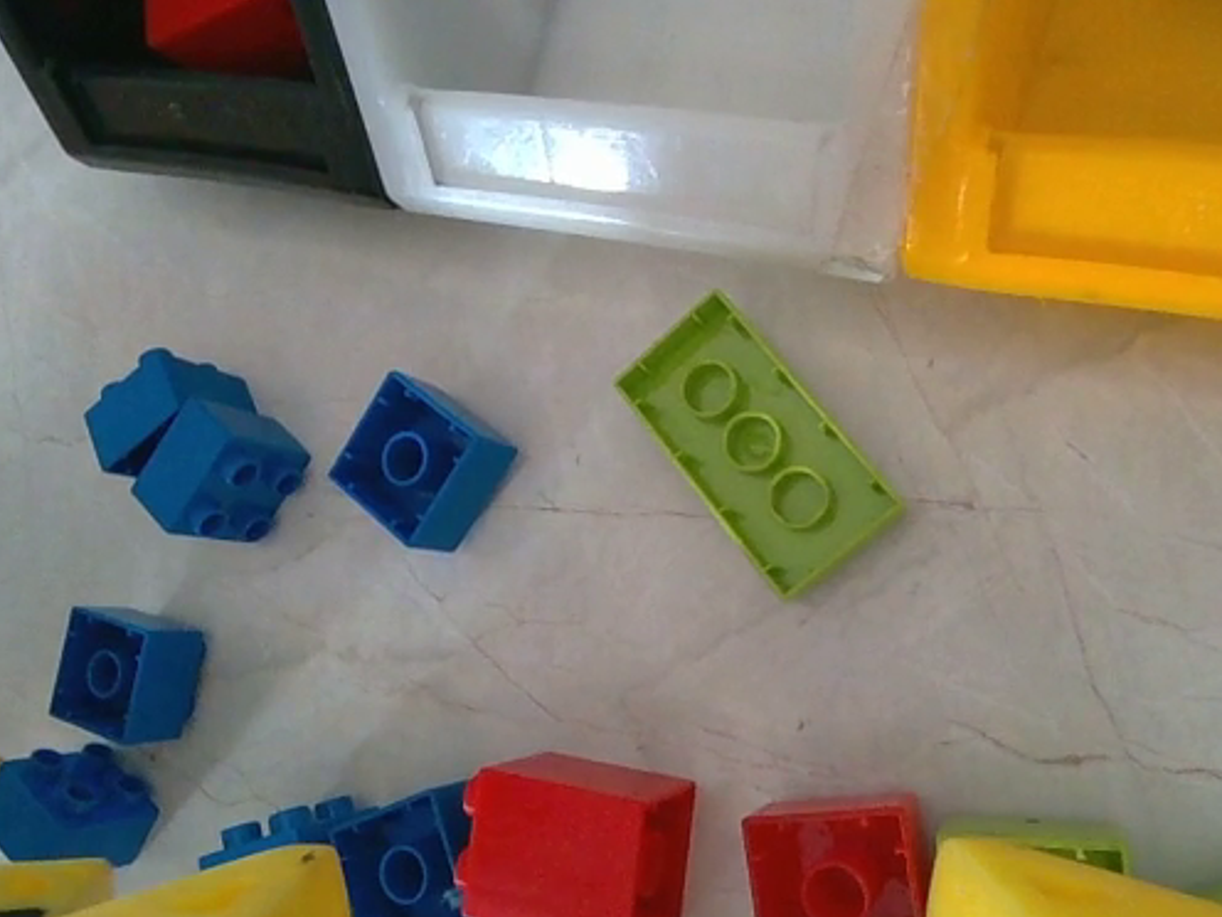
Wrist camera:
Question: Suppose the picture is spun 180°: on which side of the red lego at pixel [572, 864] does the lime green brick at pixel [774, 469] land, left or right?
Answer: left

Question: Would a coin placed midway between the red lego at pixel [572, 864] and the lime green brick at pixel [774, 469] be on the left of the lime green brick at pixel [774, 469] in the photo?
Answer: yes

